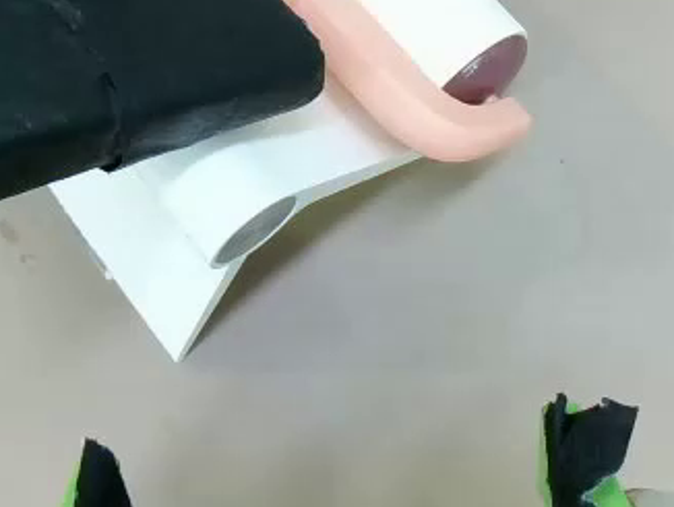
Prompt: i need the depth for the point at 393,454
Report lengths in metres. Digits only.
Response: 0.236

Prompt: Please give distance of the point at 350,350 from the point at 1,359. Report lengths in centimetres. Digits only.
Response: 12.8

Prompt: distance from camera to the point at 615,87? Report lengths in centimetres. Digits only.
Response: 24.0

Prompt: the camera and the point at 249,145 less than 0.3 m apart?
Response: yes

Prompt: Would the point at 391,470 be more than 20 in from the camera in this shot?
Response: no

